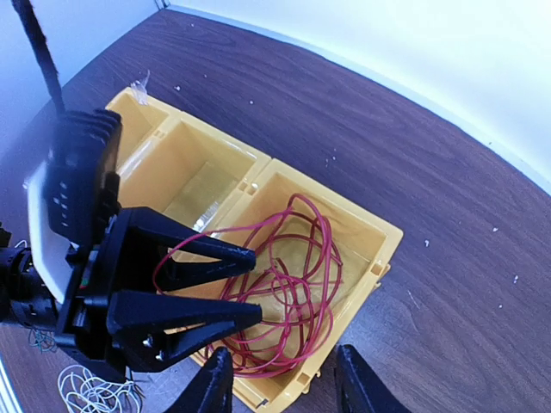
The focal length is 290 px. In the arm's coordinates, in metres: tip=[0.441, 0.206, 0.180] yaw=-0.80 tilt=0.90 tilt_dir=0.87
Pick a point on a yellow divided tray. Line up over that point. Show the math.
Yellow divided tray: at (182, 168)
Going straight down, the gripper lands at: (304, 352)
Gap right in the picture ≈ -0.129 m
Gap up in the picture ≈ 0.188 m
Picture right, in the arm's axes = (cos(yaw), sin(yaw)) = (cos(-0.80), sin(-0.80)) = (0.697, -0.717)
Picture up, in the arm's axes = (-sin(yaw), cos(yaw)) = (0.717, 0.697)
Move = gap right × picture right + gap up × picture up = -0.129 × (0.697, -0.717) + 0.188 × (0.717, 0.697) = (0.045, 0.224) m
Target = tip + move = (0.441, 0.206) + (0.045, 0.224) = (0.486, 0.430) m
Length of the move = √(0.045² + 0.224²) = 0.228 m
Lined up already (within 0.02 m)? 0.228 ≥ 0.02, so no
